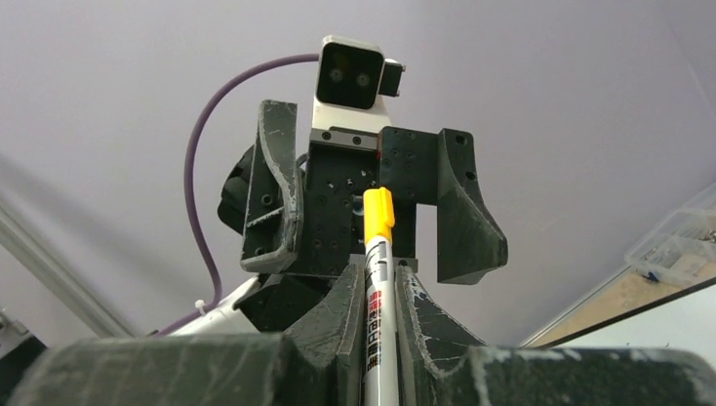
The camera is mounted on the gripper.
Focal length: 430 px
1. Is point <383, 159> less than 200 millimeters out from the lens? Answer in JSON.
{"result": false}
2. how far away is point <101, 68> from the camera in this shot
(Unit: millimeters) Answer in JSON.
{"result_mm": 654}
3. Between point <395, 286> and point <383, 159>, what's the distance? (Unit: millimeters) Answer in JSON.
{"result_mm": 161}
4. Can you tell me which is farther away, point <395, 286> or point <276, 144>? Answer in JSON.
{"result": "point <276, 144>"}
